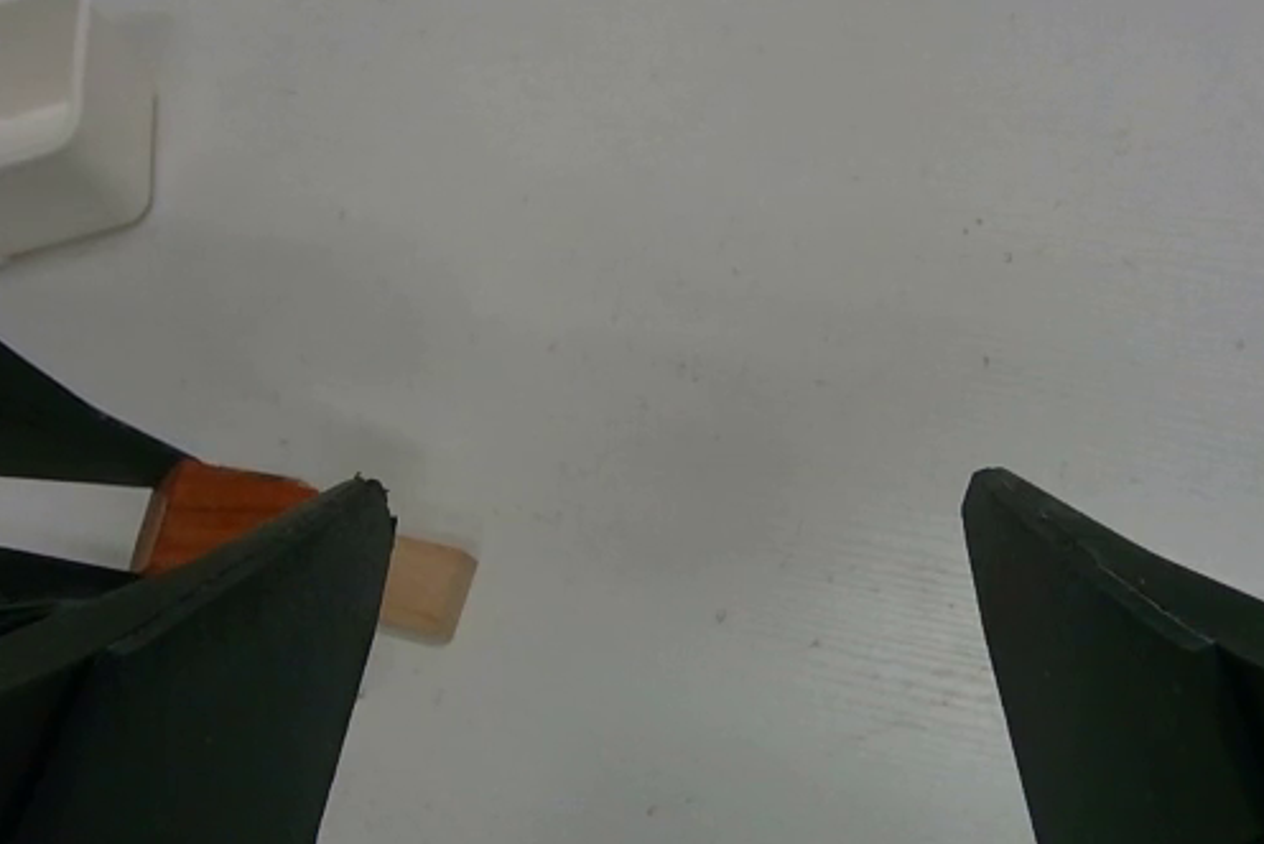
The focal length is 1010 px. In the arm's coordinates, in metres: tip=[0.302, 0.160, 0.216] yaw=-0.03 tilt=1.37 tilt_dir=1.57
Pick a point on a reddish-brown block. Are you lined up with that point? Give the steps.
Reddish-brown block: at (222, 506)
Going straight down, the gripper lands at: (785, 715)
Gap right in the picture ≈ -0.141 m
Gap up in the picture ≈ 0.042 m
Picture right, in the arm's axes = (cos(yaw), sin(yaw)) = (cos(-0.03), sin(-0.03)) = (1.000, -0.030)
Picture up, in the arm's axes = (-sin(yaw), cos(yaw)) = (0.030, 1.000)
Move = gap right × picture right + gap up × picture up = -0.141 × (1.000, -0.030) + 0.042 × (0.030, 1.000) = (-0.140, 0.046) m
New position = tip + move = (0.302, 0.160) + (-0.140, 0.046) = (0.162, 0.206) m
Distance to move = √((-0.140)² + 0.046²) = 0.147 m
Lined up (within 0.02 m)? 0.147 ≥ 0.02, so no
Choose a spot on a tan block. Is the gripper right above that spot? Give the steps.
Tan block: at (431, 585)
Going straight down, the gripper lands at: (785, 715)
Gap right in the picture ≈ -0.116 m
Gap up in the picture ≈ 0.043 m
Picture right, in the arm's axes = (cos(yaw), sin(yaw)) = (cos(-0.03), sin(-0.03)) = (1.000, -0.030)
Picture up, in the arm's axes = (-sin(yaw), cos(yaw)) = (0.030, 1.000)
Move = gap right × picture right + gap up × picture up = -0.116 × (1.000, -0.030) + 0.043 × (0.030, 1.000) = (-0.115, 0.046) m
New position = tip + move = (0.302, 0.160) + (-0.115, 0.046) = (0.187, 0.206) m
Distance to move = √((-0.115)² + 0.046²) = 0.124 m
Lined up (within 0.02 m)? 0.124 ≥ 0.02, so no
